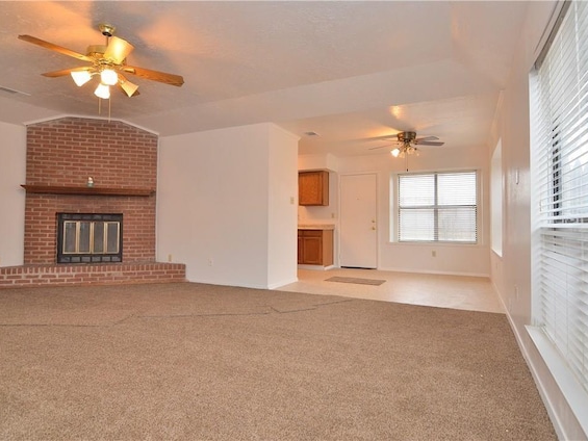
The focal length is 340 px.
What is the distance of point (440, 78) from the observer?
3.31 metres

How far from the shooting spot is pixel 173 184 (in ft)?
17.8

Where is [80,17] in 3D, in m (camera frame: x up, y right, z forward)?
(1.56, -1.64, 2.62)

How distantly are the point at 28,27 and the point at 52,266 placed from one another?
129 inches

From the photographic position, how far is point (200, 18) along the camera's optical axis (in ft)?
8.54

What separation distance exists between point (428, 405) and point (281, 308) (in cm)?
206

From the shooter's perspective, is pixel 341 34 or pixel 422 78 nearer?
pixel 341 34

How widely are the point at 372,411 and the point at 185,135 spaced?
15.9 feet

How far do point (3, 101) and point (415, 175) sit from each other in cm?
640

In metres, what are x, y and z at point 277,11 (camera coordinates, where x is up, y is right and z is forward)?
(1.54, -0.12, 2.51)

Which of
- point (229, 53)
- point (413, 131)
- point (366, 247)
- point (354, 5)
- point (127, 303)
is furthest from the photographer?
point (366, 247)

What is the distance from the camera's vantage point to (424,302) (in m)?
3.82

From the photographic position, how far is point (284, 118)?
4435 millimetres

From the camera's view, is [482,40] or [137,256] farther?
[137,256]

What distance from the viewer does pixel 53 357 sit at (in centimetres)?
220

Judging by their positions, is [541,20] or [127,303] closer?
[541,20]

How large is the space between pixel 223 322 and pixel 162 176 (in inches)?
132

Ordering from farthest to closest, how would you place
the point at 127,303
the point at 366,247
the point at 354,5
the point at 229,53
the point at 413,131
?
the point at 366,247, the point at 413,131, the point at 127,303, the point at 229,53, the point at 354,5

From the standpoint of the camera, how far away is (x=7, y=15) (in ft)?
8.59

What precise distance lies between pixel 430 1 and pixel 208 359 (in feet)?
9.33

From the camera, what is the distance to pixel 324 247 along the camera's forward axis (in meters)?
6.67

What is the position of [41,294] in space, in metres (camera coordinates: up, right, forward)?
(-0.91, -3.08, 4.15)

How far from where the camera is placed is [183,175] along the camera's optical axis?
534 cm
